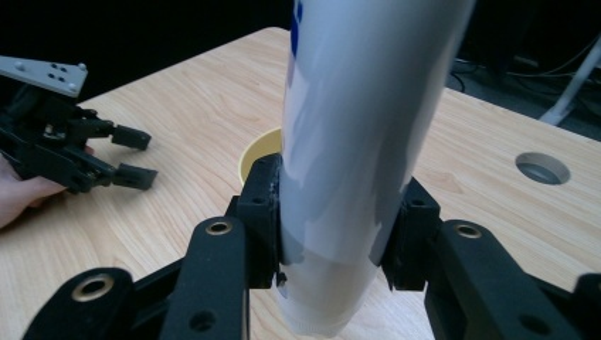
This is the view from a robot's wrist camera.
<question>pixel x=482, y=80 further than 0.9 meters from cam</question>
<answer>yes</answer>
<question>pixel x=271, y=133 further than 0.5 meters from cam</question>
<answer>no</answer>
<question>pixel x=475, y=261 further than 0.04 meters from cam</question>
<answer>yes</answer>
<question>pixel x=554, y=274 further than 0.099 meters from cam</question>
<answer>yes</answer>
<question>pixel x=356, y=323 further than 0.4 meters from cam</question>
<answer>no</answer>
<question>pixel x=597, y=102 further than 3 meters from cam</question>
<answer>no</answer>
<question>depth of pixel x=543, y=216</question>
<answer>0.28 meters</answer>
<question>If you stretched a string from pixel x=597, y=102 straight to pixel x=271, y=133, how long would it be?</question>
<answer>1.87 meters</answer>
